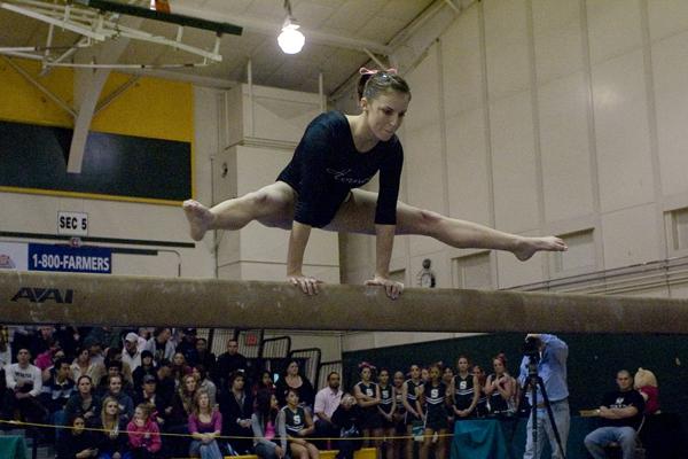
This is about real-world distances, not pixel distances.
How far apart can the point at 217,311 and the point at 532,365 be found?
12.9 feet

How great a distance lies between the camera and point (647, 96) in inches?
478

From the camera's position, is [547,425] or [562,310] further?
[547,425]

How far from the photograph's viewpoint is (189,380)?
1017 cm

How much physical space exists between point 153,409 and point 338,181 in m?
5.90

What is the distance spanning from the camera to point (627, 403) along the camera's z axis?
9.74 meters

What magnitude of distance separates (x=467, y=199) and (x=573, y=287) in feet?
8.86

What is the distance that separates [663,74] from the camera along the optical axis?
1197 centimetres

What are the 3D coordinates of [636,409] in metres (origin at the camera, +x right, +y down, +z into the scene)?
(3.14, 1.92, 9.68)

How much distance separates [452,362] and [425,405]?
2556 mm

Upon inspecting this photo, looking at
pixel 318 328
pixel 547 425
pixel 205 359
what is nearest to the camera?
pixel 318 328

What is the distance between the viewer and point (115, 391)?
30.8 feet

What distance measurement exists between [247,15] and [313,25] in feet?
3.98

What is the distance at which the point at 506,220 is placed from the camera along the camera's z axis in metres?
14.2

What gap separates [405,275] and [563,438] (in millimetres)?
7058

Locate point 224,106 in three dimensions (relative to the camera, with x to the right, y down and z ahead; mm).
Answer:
(-2300, -2366, 17328)

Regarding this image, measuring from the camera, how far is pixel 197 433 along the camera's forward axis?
9.68 m

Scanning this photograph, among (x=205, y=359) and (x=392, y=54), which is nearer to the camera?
(x=205, y=359)

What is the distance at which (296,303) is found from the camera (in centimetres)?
436

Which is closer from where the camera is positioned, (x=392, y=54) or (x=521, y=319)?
(x=521, y=319)

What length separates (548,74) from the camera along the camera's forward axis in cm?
1364

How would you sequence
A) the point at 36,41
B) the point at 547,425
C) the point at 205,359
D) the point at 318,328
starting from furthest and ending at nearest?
the point at 36,41 > the point at 205,359 > the point at 547,425 > the point at 318,328

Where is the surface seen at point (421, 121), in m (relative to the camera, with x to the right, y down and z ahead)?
(1.38, -1.93, 16.06)
